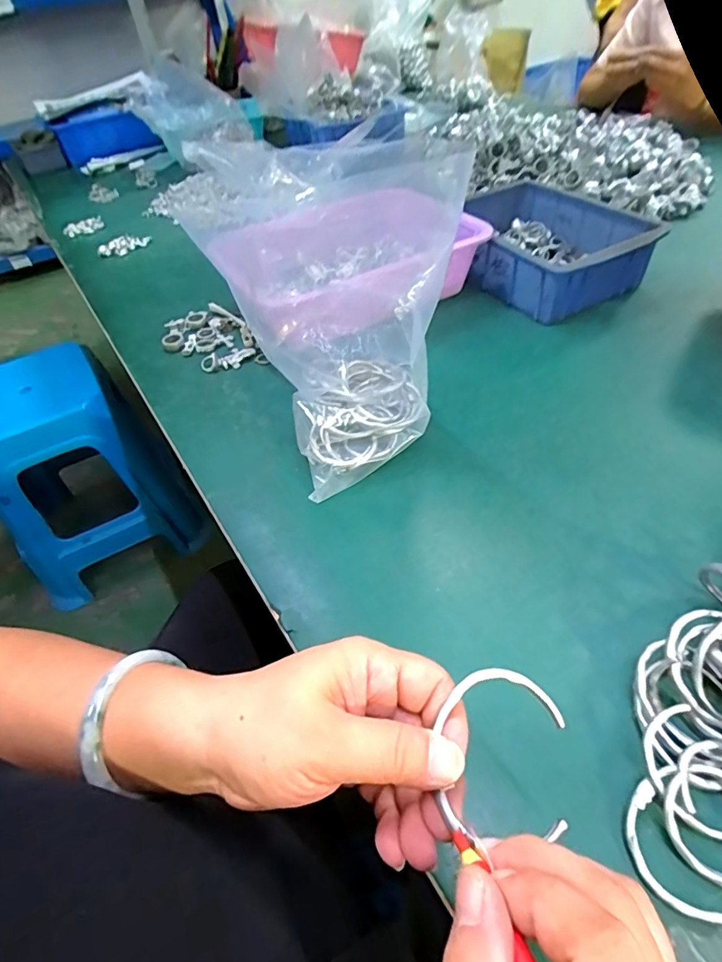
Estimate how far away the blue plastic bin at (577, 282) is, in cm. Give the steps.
Endpoints: (465, 210), (646, 270)
Physical size ~ 24.9 cm
Size in pixels = sqrt((646 - 465)**2 + (270 - 210)**2) = 191 px
Focal length ~ 490 px
Distance = focal length * physical size / size in pixels = 490 * 24.9 / 191 = 63.9 cm
